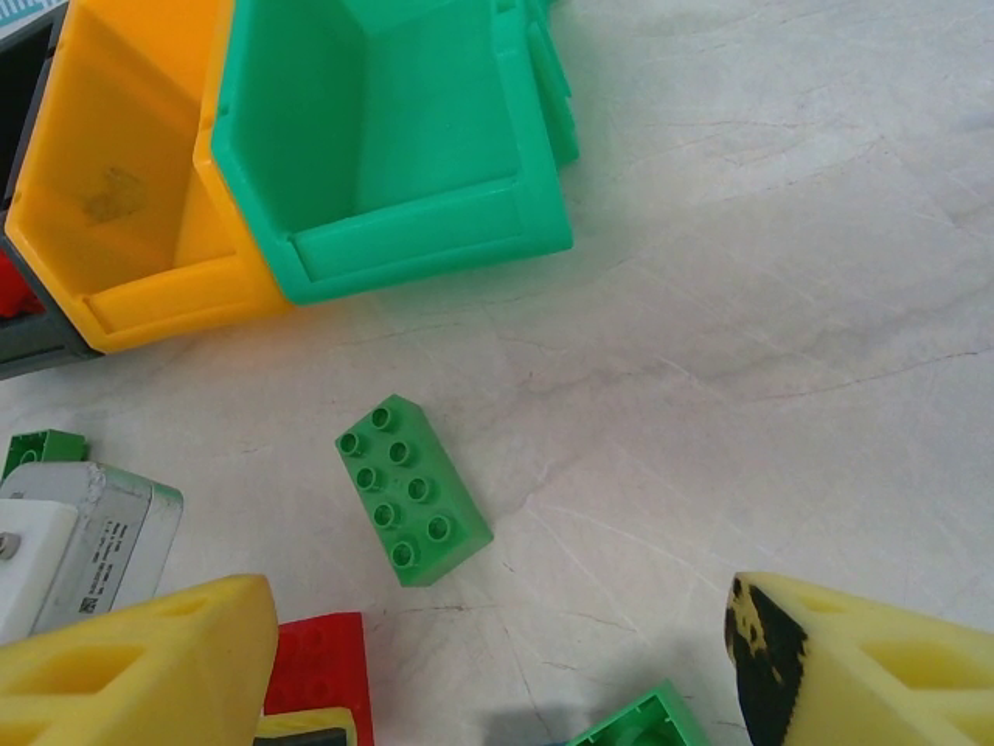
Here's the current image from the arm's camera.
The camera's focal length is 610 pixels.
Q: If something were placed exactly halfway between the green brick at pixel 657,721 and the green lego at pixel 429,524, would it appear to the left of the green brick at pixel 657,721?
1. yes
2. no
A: 1. yes
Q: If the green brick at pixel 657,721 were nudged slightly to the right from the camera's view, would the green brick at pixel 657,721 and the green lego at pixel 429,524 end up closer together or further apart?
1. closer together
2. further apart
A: 2. further apart
